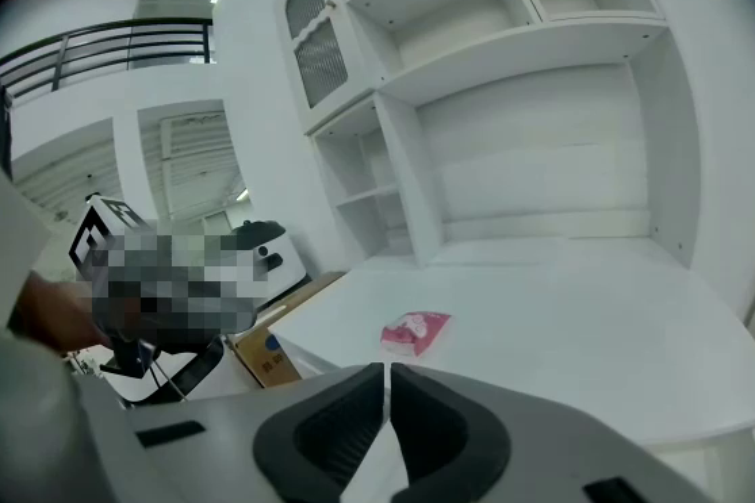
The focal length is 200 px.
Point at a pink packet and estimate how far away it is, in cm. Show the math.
Position in the image: (414, 330)
Opposite edges: (380, 333), (439, 333)
Span in pixels = 439 − 380 = 59 px
Actual span ≈ 9.5 cm
Distance = focal length × actual span ÷ span in pixels = 200 × 9.5 ÷ 59 = 32.2 cm
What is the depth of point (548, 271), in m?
0.393
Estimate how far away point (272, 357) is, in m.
0.737
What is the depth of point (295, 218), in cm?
128.4
